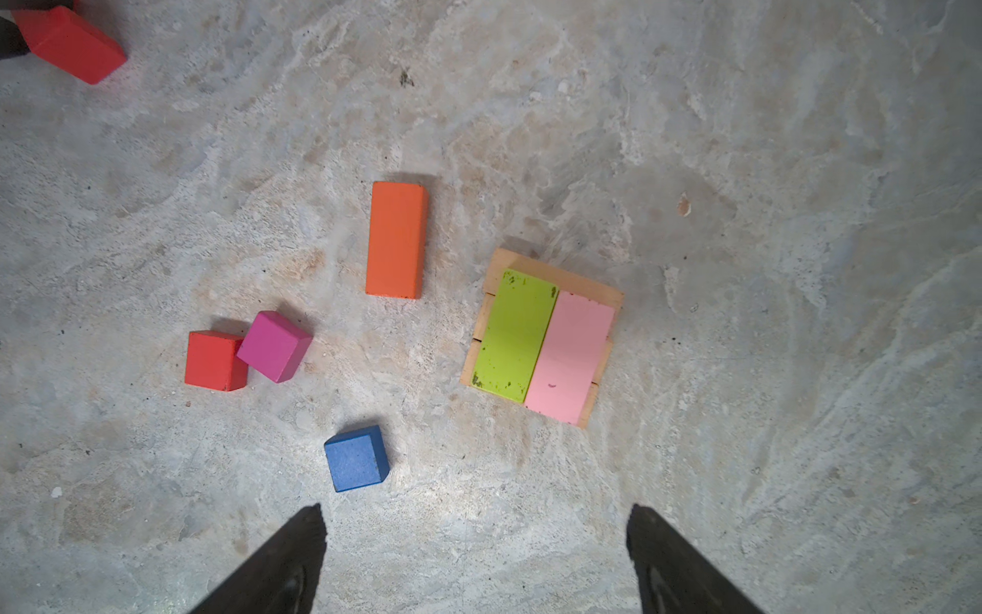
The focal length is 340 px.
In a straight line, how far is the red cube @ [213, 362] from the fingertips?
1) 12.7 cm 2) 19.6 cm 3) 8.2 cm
2
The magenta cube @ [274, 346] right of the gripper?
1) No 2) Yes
1
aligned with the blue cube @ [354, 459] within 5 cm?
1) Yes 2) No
2
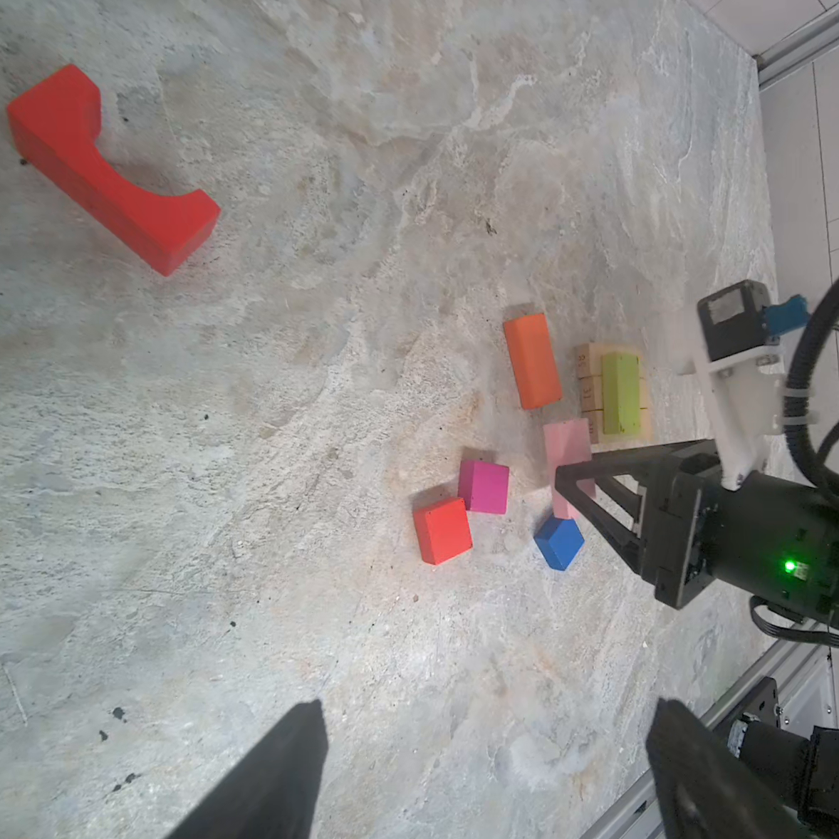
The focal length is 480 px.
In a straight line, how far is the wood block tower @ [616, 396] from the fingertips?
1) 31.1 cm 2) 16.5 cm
1
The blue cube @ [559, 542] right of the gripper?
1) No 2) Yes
2
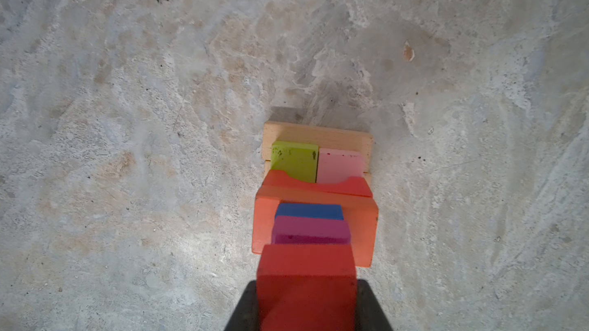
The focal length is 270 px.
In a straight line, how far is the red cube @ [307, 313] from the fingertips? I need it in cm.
1.2 cm.
